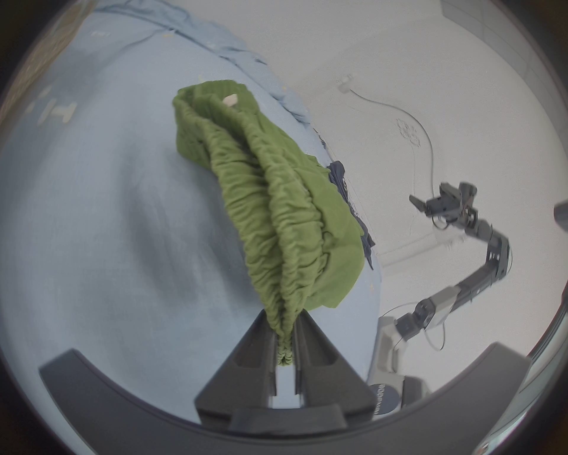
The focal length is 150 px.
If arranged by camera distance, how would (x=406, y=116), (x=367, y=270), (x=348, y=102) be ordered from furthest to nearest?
(x=348, y=102)
(x=406, y=116)
(x=367, y=270)

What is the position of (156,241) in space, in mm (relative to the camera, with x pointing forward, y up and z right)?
(70, -8, -71)

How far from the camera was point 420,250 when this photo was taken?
2.236ft

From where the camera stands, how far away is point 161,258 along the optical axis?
6.9 centimetres

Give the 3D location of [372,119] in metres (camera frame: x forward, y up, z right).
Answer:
(0.820, 0.740, 0.603)

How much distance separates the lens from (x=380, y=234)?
0.82m

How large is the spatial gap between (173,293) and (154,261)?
0.02 meters

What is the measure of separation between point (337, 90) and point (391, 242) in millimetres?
1223

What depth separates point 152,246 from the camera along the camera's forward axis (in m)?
0.07

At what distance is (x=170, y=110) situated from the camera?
105 millimetres

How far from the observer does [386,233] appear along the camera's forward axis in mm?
801

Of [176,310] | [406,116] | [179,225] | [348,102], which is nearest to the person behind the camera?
[176,310]

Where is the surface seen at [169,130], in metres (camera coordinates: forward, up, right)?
(0.099, 0.084, -0.098)

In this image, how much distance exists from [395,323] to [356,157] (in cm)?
94.4

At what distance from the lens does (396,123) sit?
0.73 metres

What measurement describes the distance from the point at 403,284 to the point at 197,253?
1007 millimetres

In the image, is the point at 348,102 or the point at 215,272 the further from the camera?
the point at 348,102

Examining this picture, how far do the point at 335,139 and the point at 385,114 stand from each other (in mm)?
397

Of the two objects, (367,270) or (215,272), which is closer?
(215,272)

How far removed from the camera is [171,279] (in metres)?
0.07

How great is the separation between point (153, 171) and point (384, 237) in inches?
39.55

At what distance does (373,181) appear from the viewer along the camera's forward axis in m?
0.84

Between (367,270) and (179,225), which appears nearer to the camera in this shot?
(179,225)
